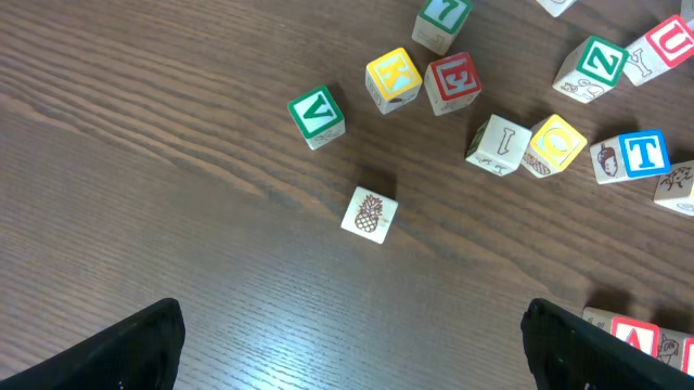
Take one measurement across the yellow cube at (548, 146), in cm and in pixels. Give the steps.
Real size ≈ 3.0 cm
Edges: (535, 135), (569, 164)
Apparent size = √((569 − 535)² + (164 − 135)²) = 45 px
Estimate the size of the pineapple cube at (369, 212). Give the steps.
Real size ≈ 2.9 cm
Edges: (361, 236), (377, 194)
Apparent size = √((377 − 361)² + (236 − 194)²) = 45 px
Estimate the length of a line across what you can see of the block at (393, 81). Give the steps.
Real size ≈ 3.7 cm
Edges: (380, 57), (405, 103)
Apparent size = √((405 − 380)² + (103 − 57)²) = 52 px
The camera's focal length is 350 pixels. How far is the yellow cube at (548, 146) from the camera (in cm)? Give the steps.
Depth = focal length × real size ÷ apparent size = 350 × 3.0 ÷ 45 = 23.3 cm
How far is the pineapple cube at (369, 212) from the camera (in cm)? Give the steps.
Depth = focal length × real size ÷ apparent size = 350 × 2.9 ÷ 45 = 22.6 cm
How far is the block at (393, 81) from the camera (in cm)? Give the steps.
Depth = focal length × real size ÷ apparent size = 350 × 3.7 ÷ 52 = 24.9 cm
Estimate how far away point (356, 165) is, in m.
0.27
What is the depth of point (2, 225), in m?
0.27
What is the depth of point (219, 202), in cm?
26.6
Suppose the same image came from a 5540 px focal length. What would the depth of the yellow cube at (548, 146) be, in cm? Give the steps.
Depth = focal length × real size ÷ apparent size = 5540 × 3.0 ÷ 45 = 369.3 cm
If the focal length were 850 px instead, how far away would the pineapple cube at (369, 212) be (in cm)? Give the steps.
Depth = focal length × real size ÷ apparent size = 850 × 2.9 ÷ 45 = 54.8 cm
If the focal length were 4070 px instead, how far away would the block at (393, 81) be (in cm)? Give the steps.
Depth = focal length × real size ÷ apparent size = 4070 × 3.7 ÷ 52 = 289.6 cm
